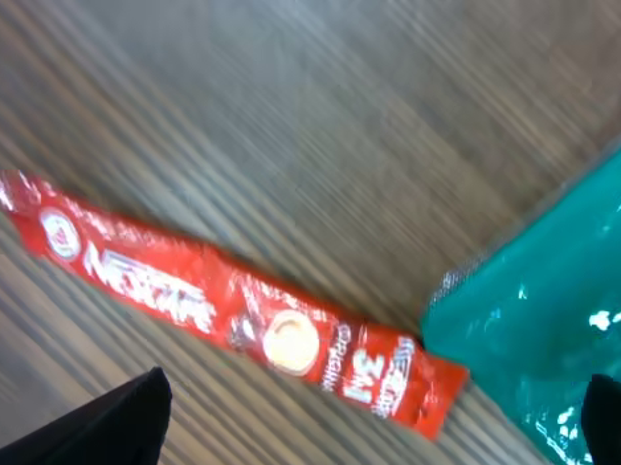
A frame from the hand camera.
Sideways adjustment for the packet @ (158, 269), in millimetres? left by 70
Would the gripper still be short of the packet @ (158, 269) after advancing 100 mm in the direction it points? no
